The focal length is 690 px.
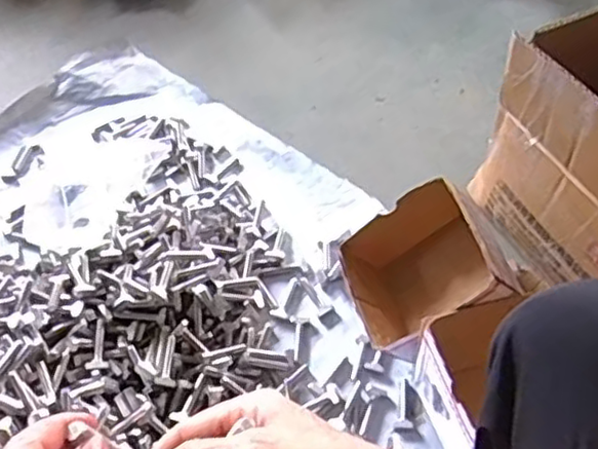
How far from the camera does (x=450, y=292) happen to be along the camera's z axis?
757 mm

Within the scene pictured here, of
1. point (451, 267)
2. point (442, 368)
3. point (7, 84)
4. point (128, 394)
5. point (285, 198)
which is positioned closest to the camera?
point (442, 368)

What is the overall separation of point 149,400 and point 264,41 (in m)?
0.617

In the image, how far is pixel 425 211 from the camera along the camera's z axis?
71.8cm

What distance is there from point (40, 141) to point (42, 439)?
2.484ft

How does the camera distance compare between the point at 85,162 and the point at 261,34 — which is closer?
the point at 85,162

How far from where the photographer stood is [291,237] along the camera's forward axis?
84.8 cm

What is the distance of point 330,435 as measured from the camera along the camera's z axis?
1.011 ft

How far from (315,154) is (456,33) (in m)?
0.365

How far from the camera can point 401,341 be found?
2.367ft

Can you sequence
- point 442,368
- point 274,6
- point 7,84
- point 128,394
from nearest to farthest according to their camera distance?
point 442,368 → point 128,394 → point 7,84 → point 274,6

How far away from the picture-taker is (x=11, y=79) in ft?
3.403

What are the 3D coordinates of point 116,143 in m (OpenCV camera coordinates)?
(-0.246, -0.110, 0.927)

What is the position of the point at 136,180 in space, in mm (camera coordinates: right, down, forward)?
(-209, -57, 887)

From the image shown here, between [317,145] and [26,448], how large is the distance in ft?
2.332

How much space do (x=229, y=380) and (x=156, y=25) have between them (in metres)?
0.633

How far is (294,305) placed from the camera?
0.790 meters

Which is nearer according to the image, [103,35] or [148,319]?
[148,319]

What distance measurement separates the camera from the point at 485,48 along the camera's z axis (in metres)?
1.055

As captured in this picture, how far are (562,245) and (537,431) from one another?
0.419 m

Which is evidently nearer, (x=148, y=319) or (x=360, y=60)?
(x=148, y=319)

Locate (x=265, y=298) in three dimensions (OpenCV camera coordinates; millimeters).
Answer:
(-39, 84, 791)

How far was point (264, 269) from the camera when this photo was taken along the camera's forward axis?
81.6 cm
